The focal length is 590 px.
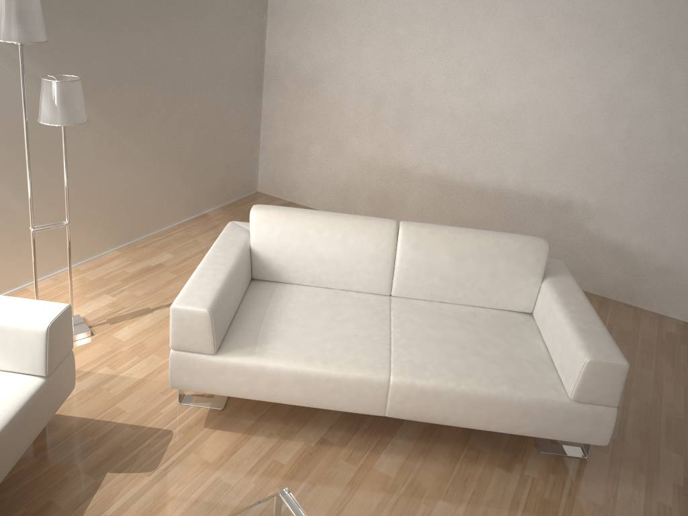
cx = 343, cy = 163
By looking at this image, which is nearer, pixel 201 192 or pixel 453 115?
pixel 453 115

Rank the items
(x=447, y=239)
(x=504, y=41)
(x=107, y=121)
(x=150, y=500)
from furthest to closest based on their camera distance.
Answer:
(x=504, y=41) > (x=107, y=121) > (x=447, y=239) > (x=150, y=500)

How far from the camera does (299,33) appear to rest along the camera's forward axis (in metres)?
4.65

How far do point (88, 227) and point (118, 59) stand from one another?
1.06 metres

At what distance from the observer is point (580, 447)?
8.42 feet

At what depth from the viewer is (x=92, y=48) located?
3.40 meters

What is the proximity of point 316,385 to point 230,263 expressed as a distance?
0.67 meters

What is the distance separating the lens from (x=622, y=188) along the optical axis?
3.74 meters

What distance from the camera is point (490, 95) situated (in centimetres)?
402

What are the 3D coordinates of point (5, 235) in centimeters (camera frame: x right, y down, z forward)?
(-183, 39, 319)

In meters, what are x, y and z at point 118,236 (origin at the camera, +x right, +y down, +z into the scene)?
(-1.50, 0.48, 3.90)

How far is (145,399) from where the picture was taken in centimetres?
259

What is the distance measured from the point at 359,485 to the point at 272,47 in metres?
3.42

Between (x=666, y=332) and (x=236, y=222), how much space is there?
105 inches

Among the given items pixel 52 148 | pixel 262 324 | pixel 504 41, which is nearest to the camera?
pixel 262 324

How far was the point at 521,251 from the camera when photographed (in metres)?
2.82

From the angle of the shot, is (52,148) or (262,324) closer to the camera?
(262,324)

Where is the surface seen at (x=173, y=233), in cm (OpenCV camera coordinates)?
(-123, 50, 422)

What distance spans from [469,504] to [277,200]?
3.17 metres

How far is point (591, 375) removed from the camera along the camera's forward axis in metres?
2.22

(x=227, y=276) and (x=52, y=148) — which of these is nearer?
(x=227, y=276)

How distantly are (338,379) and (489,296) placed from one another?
0.91m

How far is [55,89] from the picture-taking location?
2.56m
